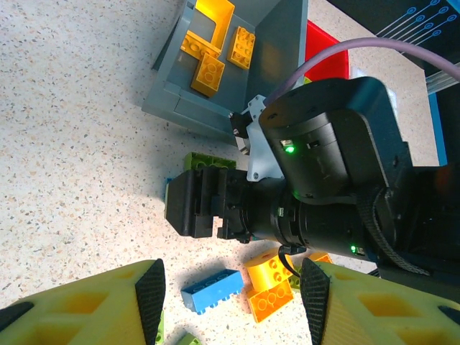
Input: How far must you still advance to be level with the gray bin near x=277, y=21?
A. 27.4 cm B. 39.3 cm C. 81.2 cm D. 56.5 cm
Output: B.
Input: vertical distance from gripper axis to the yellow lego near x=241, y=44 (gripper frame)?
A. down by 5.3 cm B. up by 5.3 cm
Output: B.
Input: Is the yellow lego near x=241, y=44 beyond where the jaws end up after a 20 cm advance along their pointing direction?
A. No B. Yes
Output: B.
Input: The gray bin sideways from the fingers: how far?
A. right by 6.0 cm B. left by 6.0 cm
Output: A.
